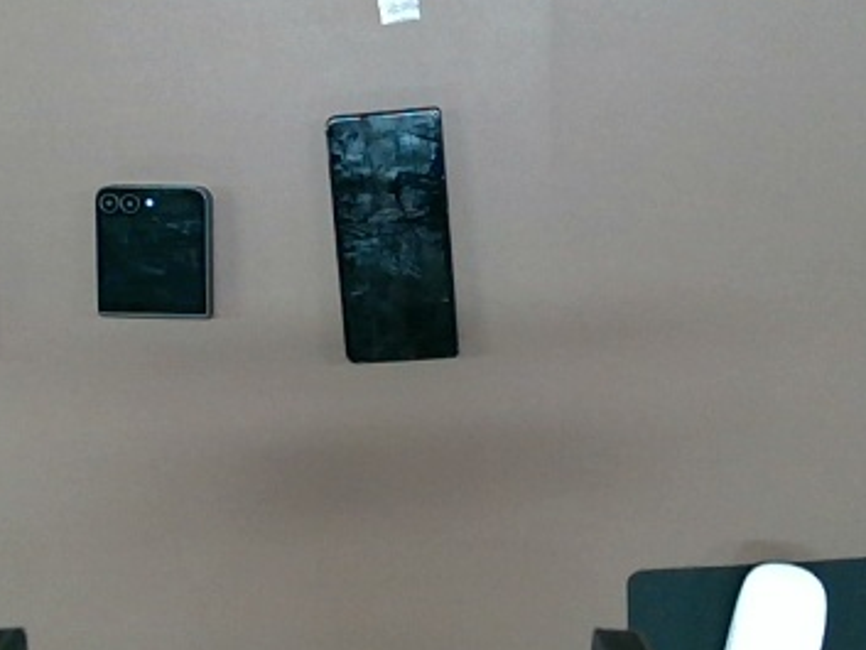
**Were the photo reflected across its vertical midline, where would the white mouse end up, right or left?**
Left

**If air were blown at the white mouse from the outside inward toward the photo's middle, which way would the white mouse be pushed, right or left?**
Left

